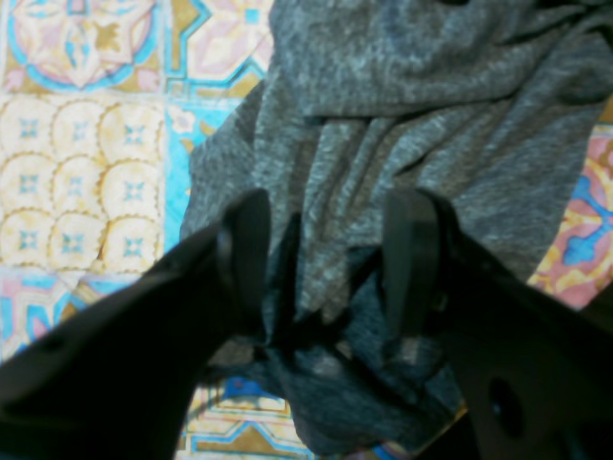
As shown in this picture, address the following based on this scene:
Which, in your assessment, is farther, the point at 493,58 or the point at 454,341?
the point at 493,58

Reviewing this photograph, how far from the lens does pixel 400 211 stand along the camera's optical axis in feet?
0.29

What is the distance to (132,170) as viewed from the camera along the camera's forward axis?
18.8 cm

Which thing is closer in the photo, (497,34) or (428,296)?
(428,296)

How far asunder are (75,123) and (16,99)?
1.36 inches

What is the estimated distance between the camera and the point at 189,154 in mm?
185

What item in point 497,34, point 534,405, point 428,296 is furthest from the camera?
point 497,34

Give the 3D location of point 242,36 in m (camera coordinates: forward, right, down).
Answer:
(0.181, -0.032, -0.099)

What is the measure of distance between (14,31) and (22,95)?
0.110ft

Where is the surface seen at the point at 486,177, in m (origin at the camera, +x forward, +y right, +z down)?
(0.159, 0.087, -0.025)

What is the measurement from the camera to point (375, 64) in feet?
0.48

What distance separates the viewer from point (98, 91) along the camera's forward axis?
0.19 m

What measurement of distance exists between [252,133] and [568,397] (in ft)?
0.51

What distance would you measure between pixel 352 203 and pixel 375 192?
1.2cm

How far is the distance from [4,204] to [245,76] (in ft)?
0.47

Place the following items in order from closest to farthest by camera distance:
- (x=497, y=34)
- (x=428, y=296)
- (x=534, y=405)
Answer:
(x=534, y=405) → (x=428, y=296) → (x=497, y=34)

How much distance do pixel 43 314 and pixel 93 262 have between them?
0.04m

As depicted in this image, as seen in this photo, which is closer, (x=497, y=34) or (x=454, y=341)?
(x=454, y=341)

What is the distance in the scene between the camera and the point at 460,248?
80 mm

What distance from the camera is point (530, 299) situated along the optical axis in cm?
6.2

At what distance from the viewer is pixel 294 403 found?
6.33 inches

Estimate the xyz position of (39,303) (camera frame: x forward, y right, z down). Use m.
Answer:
(0.194, -0.139, 0.039)

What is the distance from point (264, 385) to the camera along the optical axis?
0.18 meters
